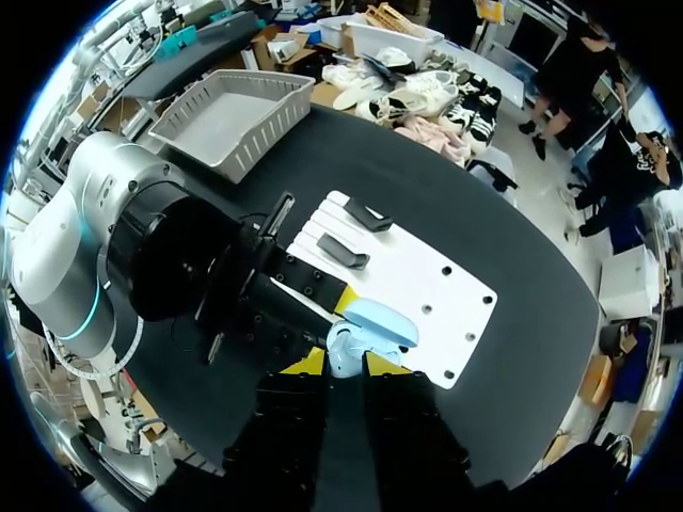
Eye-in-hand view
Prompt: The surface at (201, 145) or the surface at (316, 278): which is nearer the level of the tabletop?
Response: surface at (201, 145)

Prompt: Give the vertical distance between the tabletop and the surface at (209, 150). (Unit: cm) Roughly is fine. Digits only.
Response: 0

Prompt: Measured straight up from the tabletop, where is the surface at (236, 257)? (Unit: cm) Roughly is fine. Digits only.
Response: 17

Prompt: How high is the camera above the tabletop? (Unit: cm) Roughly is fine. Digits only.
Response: 30

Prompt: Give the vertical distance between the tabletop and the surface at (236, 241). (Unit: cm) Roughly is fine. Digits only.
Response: 17

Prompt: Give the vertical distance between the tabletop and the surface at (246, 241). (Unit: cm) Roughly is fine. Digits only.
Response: 17

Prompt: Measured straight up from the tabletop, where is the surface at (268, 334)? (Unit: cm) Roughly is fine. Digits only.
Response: 16

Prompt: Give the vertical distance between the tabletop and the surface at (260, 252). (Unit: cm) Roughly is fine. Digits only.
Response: 17

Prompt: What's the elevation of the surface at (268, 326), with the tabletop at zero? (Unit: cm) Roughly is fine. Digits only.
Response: 16

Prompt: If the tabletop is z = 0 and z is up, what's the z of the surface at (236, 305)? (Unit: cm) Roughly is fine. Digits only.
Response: 16

